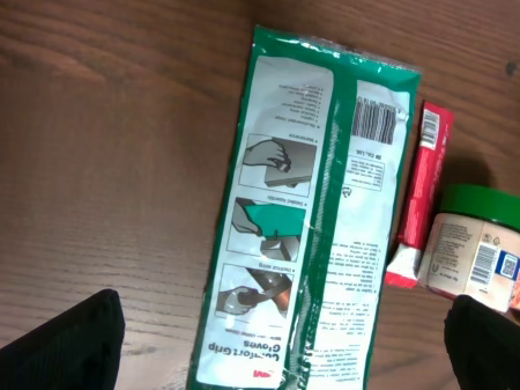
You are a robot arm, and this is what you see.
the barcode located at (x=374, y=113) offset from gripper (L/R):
6.7 centimeters right
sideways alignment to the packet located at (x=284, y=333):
0.3 centimeters left
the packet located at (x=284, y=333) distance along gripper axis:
12.3 centimeters
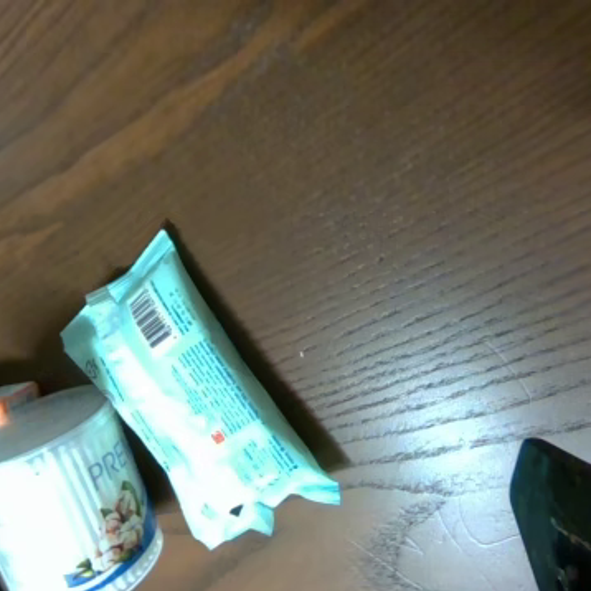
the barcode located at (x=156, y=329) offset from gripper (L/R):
3.4 centimeters left
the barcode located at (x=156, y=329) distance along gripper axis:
13.2 centimeters
